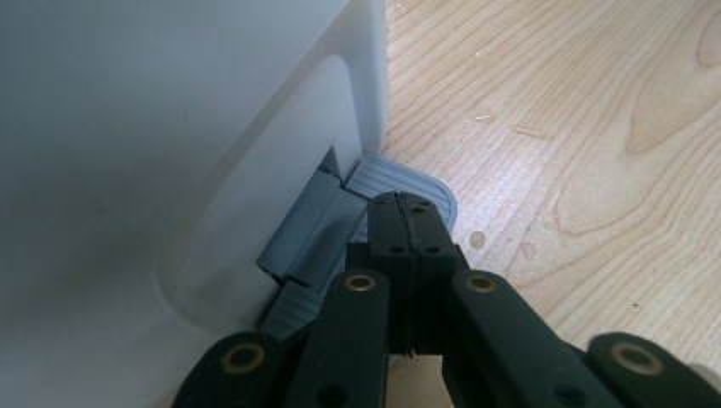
depth from camera for the grey foot pedal at column 408, row 179
About 11.9 centimetres
Identify the one closer to the camera: the surface at column 471, row 72 or the surface at column 291, row 145.
The surface at column 291, row 145
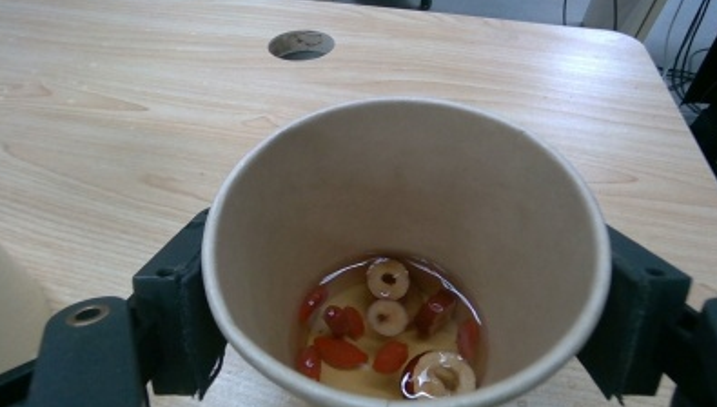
depth from camera for the surface at column 541, row 117
About 23.2 centimetres
Identify the one closer to the camera: the paper cup at column 407, row 253 or the surface at column 583, row 31.
The paper cup at column 407, row 253
